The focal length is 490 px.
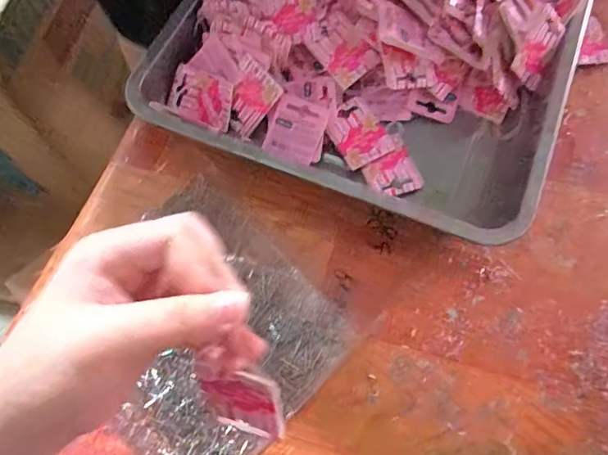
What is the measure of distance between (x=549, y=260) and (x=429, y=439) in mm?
176

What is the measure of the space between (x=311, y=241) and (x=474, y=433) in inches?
7.33

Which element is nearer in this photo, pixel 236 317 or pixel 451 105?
pixel 236 317

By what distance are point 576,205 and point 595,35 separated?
0.193m

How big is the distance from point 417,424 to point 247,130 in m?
0.276

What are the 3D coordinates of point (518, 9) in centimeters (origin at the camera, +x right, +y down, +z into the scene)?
(18.5, -18.8, 42.3)

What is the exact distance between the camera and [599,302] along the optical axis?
38.6 centimetres

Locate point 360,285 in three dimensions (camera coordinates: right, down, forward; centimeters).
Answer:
(4.6, 4.6, 39.2)

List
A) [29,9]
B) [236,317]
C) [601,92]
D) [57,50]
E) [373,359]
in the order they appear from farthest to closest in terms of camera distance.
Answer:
[57,50] → [29,9] → [601,92] → [373,359] → [236,317]

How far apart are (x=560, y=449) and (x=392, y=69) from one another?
32.2 cm

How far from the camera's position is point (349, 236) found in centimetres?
41.0

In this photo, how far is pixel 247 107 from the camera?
42.9 centimetres

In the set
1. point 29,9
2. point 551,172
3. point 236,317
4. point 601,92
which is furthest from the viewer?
point 29,9

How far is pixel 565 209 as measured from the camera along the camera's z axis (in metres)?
0.416

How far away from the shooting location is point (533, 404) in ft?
1.161

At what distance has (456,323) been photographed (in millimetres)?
378

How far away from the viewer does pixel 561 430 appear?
1.137 ft

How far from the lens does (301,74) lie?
0.443 metres

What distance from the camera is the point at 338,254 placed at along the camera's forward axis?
15.87 inches

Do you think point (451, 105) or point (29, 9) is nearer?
point (451, 105)

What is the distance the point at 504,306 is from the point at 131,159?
1.126ft

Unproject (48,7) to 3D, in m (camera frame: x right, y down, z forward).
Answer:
(-0.460, -0.397, 0.883)

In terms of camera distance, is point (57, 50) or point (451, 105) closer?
point (451, 105)
